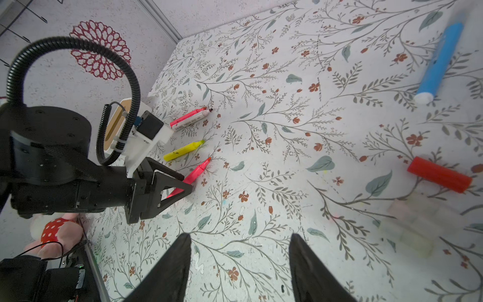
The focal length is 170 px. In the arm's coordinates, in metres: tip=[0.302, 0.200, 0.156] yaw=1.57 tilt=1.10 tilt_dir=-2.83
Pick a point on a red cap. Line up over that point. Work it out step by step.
Red cap: at (439, 174)
Spot straight below the gripper: (301, 249)
Offset right in the image ≈ 0.139 m
Offset up in the image ≈ 0.052 m
Image right, in the arm's axes = (cos(yaw), sin(yaw)) = (cos(1.57), sin(1.57)) = (0.001, 1.000)
Image up, in the arm's axes = (-sin(yaw), cos(yaw)) = (-1.000, 0.001)
Move = offset right × image right + offset up × image up = 0.139 × (0.001, 1.000) + 0.052 × (-1.000, 0.001) = (-0.052, 0.139) m
Goal = tip + move = (0.302, 0.200) + (-0.052, 0.139) = (0.250, 0.339) m
Distance to move = √((-0.052)² + 0.139²) = 0.148 m
Already lined up (within 0.02 m)? 0.148 ≥ 0.02, so no
